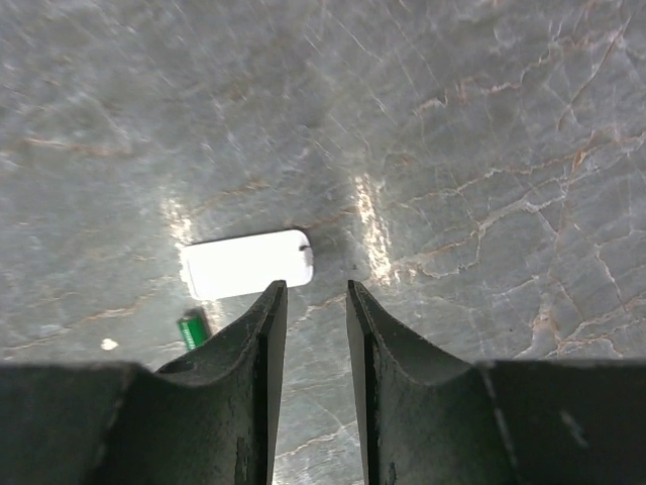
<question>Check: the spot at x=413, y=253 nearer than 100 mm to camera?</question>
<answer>no</answer>
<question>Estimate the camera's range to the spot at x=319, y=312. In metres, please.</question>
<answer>Somewhere near 0.198 m.</answer>
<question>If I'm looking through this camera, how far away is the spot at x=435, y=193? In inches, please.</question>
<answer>Its depth is about 7.4 in.</answer>
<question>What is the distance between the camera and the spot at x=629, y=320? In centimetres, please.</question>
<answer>I'd say 20.2 cm.</answer>
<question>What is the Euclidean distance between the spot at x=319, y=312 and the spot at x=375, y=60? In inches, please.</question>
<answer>Roughly 4.8 in in a straight line.</answer>
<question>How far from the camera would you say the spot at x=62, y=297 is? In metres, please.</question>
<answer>I'd estimate 0.194 m.</answer>
